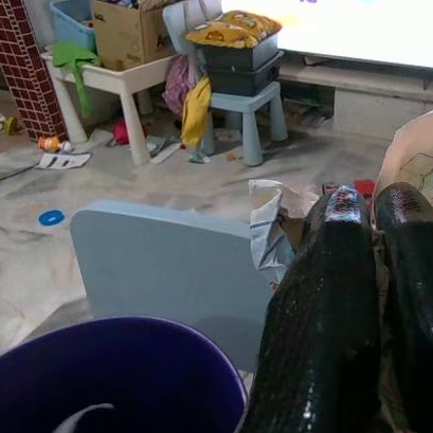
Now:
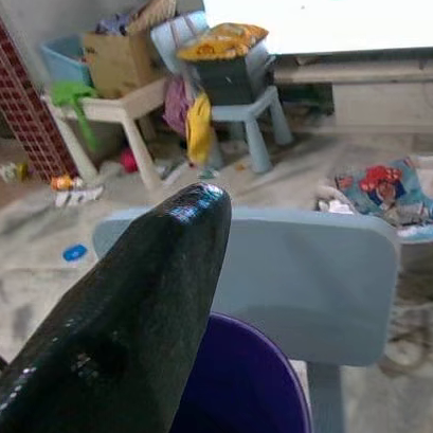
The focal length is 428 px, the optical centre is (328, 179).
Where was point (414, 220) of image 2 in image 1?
hidden
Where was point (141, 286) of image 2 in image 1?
on the gripper
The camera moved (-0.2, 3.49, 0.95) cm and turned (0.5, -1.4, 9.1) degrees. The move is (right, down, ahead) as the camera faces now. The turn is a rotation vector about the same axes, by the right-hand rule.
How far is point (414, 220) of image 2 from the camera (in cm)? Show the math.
Match in image 1: hidden, so can't triangulate
Estimated depth ≈ 117.4 cm
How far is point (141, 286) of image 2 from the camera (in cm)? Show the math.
Match in image 1: it moves with the camera, so can't triangulate
Estimated depth ≈ 6.2 cm
